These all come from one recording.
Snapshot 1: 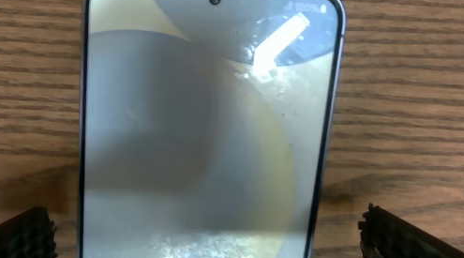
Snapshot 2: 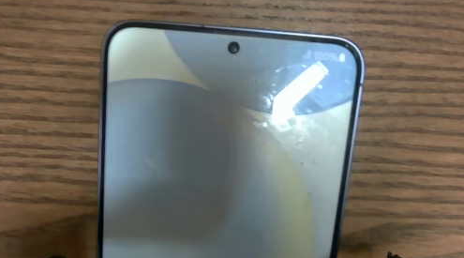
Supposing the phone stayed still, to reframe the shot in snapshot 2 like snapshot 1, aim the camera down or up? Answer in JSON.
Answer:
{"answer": "down"}
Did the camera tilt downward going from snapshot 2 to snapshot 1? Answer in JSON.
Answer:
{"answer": "yes"}
